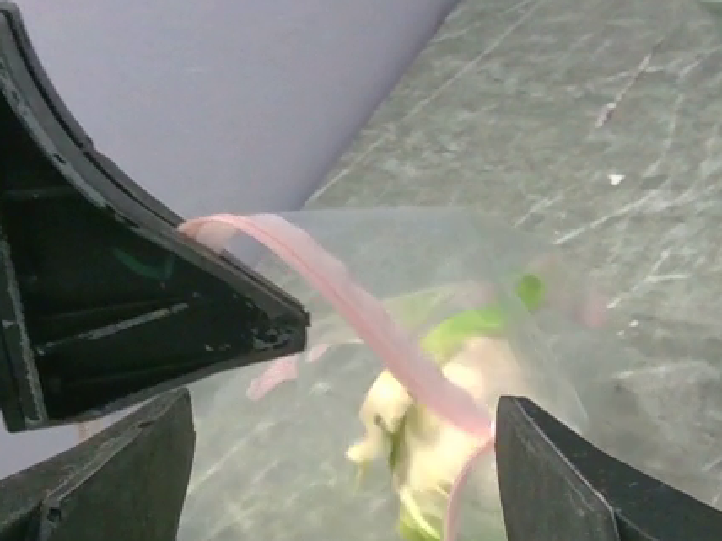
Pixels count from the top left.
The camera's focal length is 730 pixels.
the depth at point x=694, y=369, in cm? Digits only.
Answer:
44.7
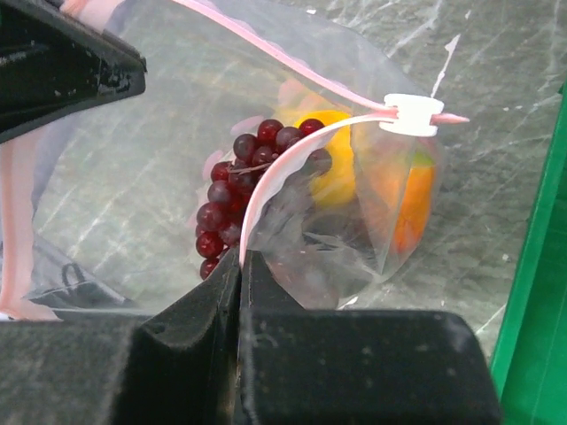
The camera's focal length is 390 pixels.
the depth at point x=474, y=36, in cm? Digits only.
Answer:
41.2
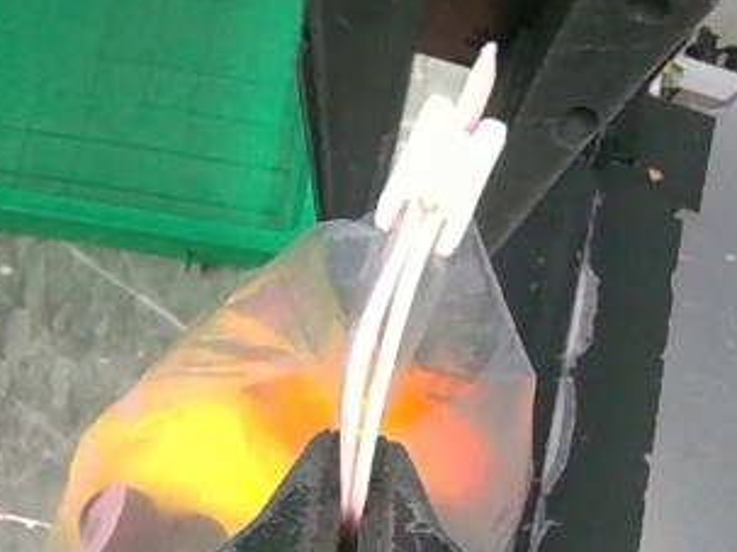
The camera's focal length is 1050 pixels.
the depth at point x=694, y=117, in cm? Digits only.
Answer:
61.7
